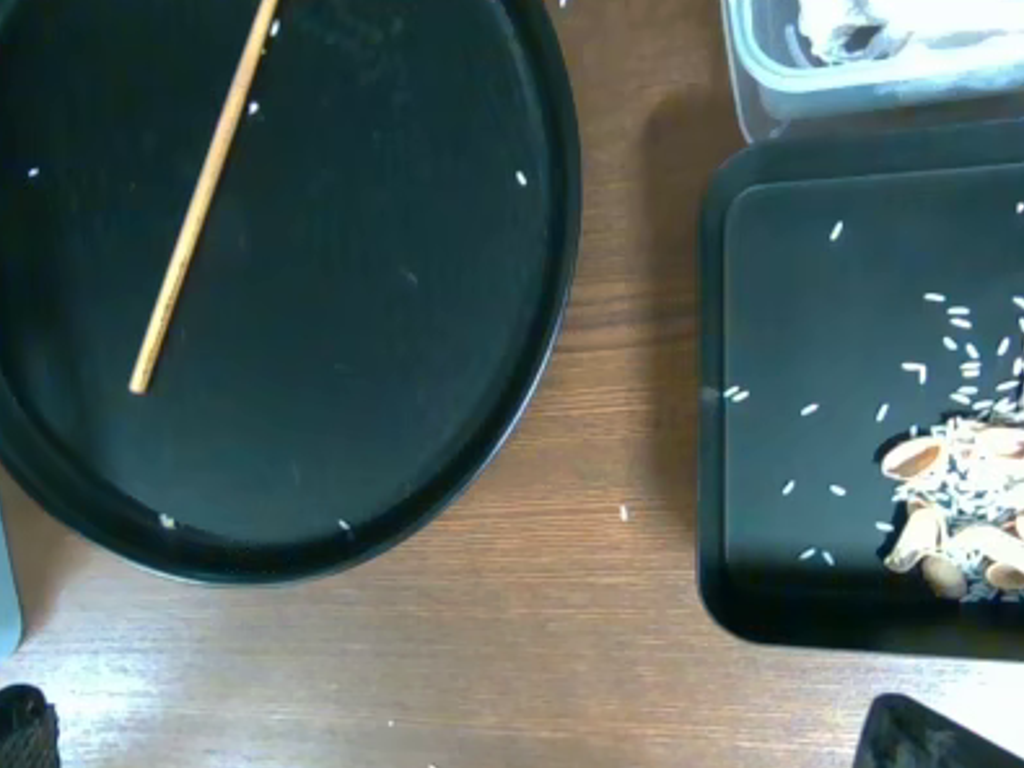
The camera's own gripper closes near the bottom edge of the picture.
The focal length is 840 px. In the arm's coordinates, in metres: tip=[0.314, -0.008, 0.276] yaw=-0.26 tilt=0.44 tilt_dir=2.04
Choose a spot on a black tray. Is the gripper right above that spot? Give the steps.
Black tray: pixel (817, 315)
Spot straight below the gripper: (651, 442)
Offset right in the picture ~ 0.064 m
Offset up in the picture ~ 0.055 m
Picture right, in the arm's axes = (cos(yaw), sin(yaw)) = (cos(-0.26), sin(-0.26)) = (0.966, -0.257)
Picture up, in the arm's axes = (-sin(yaw), cos(yaw)) = (0.257, 0.966)
Move = offset right * picture right + offset up * picture up = 0.064 * (0.966, -0.257) + 0.055 * (0.257, 0.966) = (0.076, 0.037) m
Target = tip + move = (0.314, -0.008) + (0.076, 0.037) = (0.390, 0.029) m
Length of the move = sqrt(0.076**2 + 0.037**2) = 0.085 m
Lined up (within 0.02 m)? 0.085 >= 0.02, so no
